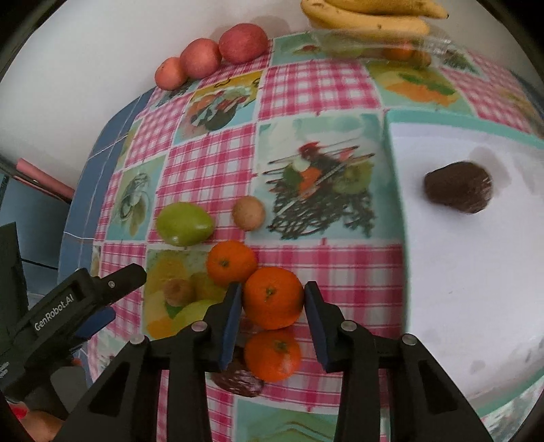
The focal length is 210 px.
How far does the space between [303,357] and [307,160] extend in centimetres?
15.4

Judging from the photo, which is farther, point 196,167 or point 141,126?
point 141,126

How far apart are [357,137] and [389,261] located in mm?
105

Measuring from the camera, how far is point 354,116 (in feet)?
0.52

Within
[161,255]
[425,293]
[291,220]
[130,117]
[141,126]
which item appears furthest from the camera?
[130,117]

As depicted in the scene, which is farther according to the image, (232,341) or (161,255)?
(161,255)

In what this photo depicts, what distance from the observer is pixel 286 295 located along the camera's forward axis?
0.11m

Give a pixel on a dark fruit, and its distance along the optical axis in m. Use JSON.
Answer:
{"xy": [238, 381], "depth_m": 0.114}

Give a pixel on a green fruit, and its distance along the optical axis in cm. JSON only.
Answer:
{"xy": [184, 223], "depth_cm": 15.6}

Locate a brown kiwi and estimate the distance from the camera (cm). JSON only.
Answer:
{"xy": [248, 212], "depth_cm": 14.9}

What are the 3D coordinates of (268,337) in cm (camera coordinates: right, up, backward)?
(-0.2, -6.3, -11.5)

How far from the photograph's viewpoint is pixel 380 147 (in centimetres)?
14.6

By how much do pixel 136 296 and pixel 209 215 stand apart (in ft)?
0.43

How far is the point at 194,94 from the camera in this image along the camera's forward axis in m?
0.26

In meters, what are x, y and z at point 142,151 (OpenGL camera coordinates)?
(-0.202, 0.128, -0.264)

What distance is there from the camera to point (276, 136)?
181 mm

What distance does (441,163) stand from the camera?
121mm

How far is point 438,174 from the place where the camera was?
4.11 inches

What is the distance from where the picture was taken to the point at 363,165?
0.15 metres

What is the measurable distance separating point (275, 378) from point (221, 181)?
0.17 meters
